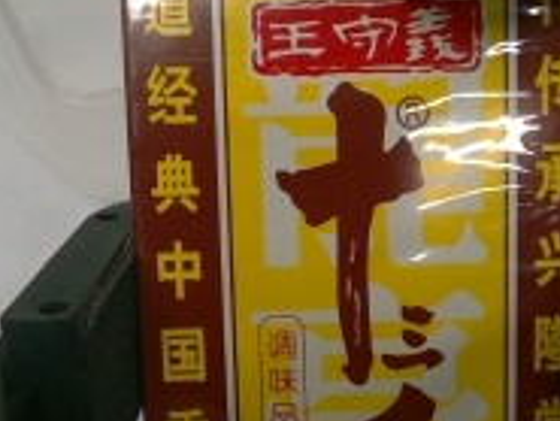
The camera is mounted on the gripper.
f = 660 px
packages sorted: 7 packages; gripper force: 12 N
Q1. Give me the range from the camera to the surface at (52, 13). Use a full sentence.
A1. The range from the camera to the surface at (52, 13) is 26.5 cm.

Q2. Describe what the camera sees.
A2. A close-up shows the front of a glossy yellow and dark red package printed with Chinese characters, including a red label with white writing near the top. A dark green or blackish object with small round holes in its top is at the lower left. The background behind them is pale and plain.

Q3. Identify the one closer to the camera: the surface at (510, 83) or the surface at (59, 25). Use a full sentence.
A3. The nearer to the camera, of the surface at (510, 83) and the surface at (59, 25), is the surface at (510, 83).

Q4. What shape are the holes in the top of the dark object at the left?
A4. The holes look round.

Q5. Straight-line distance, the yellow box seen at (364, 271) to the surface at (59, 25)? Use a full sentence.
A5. The distance of the yellow box seen at (364, 271) from the surface at (59, 25) is about 22.7 cm.

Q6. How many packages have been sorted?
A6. 7 packages

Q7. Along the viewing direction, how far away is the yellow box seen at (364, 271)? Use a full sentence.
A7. The range from the camera to the yellow box seen at (364, 271) is 7.5 cm.

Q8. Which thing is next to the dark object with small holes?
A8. the yellow and dark red package

